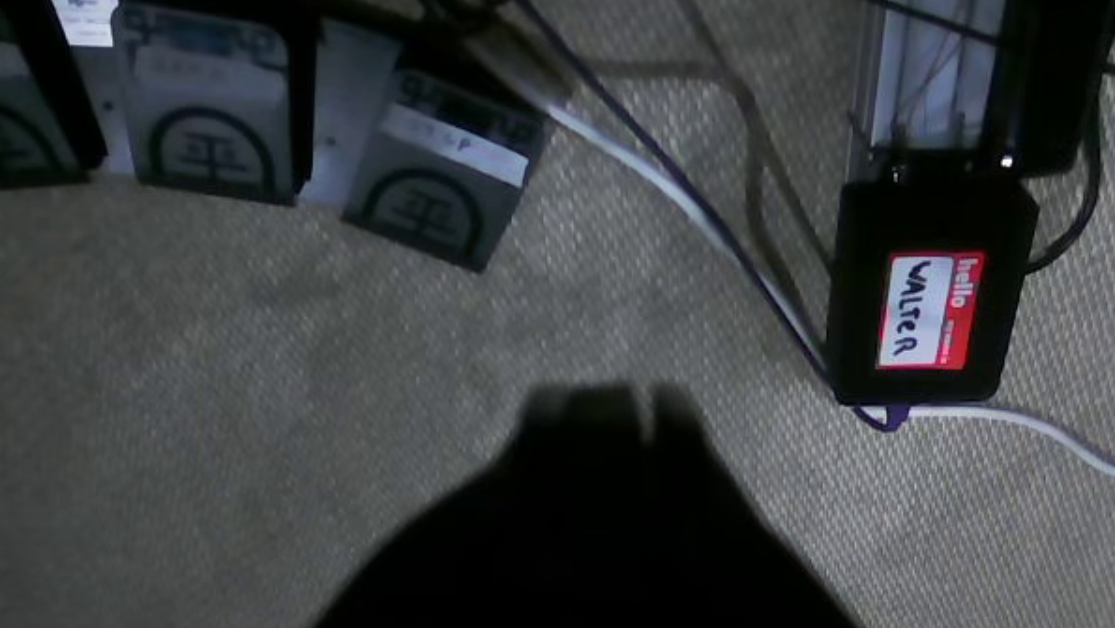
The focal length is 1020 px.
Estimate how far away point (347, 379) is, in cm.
72.4
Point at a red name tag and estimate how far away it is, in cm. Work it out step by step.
Pixel: (928, 304)
Edges: (922, 370), (939, 251)
Size in pixels = √((939 − 922)² + (370 − 251)²) = 120 px
Actual size ≈ 7.0 cm
Distance = focal length × actual size / size in pixels = 1020 × 7.0 / 120 = 59.5 cm
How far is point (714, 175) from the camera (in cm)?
63.9
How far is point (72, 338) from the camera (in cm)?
69.7
